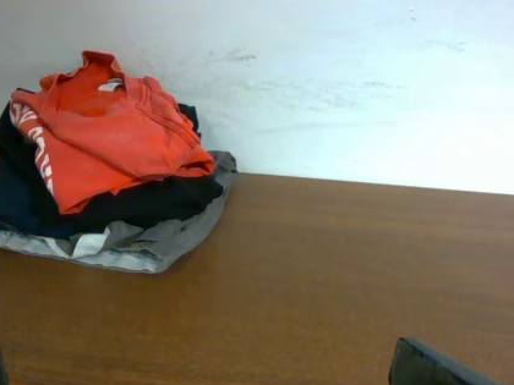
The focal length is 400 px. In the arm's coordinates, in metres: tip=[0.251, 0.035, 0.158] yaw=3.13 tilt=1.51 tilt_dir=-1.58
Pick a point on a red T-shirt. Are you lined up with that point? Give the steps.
Red T-shirt: at (109, 122)
Going straight down, the gripper lands: below the picture
Offset right in the picture ≈ -0.094 m
Offset up in the picture ≈ 0.331 m
Picture right, in the arm's axes = (cos(yaw), sin(yaw)) = (cos(3.13), sin(3.13)) = (-1.000, 0.012)
Picture up, in the arm's axes = (-sin(yaw), cos(yaw)) = (-0.012, -1.000)
Move = offset right · picture right + offset up · picture up = -0.094 · (-1.000, 0.012) + 0.331 · (-0.012, -1.000) = (0.090, -0.332) m
Target = tip + move = (0.251, 0.035) + (0.090, -0.332) = (0.341, -0.297) m
Length of the move = √(0.090² + (-0.332)²) = 0.344 m
Lined up (within 0.02 m)? 0.344 ≥ 0.02, so no
